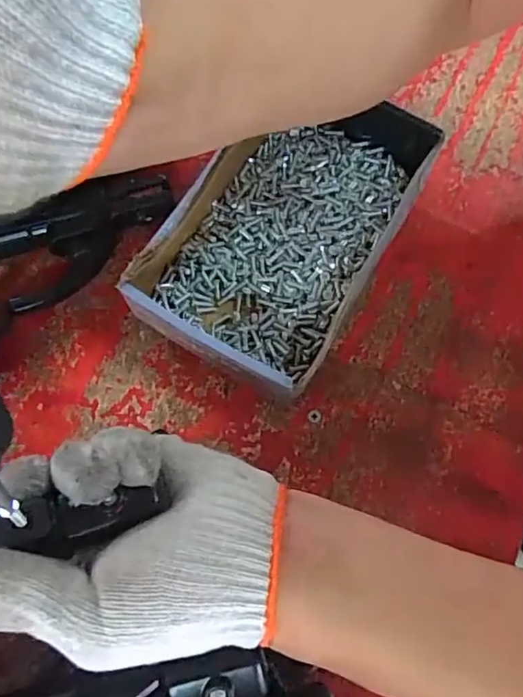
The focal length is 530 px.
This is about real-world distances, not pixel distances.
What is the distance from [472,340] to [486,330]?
0.49 inches

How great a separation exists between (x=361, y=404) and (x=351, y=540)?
112mm

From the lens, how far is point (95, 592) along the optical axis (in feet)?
0.66

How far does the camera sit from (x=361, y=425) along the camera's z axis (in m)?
0.34

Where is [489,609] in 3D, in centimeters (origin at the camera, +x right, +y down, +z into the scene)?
(9.9, 11.4, 23.7)

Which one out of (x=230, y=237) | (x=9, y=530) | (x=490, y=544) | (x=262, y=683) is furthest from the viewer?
(x=230, y=237)

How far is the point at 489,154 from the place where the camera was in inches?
15.64

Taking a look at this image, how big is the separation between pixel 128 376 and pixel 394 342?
0.17 m

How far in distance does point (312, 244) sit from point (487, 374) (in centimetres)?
14.1

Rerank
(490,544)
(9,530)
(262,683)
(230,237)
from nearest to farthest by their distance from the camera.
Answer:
(9,530) → (262,683) → (490,544) → (230,237)

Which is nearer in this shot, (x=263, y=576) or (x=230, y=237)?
(x=263, y=576)

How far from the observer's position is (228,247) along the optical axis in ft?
1.18

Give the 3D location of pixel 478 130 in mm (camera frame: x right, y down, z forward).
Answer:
(165, -166, 405)

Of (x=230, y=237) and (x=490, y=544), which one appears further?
(x=230, y=237)

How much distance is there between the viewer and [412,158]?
37.6cm

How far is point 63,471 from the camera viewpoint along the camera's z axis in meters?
0.22

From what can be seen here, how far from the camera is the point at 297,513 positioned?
24.6 centimetres

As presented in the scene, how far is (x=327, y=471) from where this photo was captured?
0.33 meters

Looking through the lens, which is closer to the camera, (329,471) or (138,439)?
(138,439)

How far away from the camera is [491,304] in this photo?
0.36 meters

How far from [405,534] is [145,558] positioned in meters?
0.13

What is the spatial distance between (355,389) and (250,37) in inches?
8.85

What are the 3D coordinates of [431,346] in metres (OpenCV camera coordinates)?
(0.111, -0.002, 0.353)
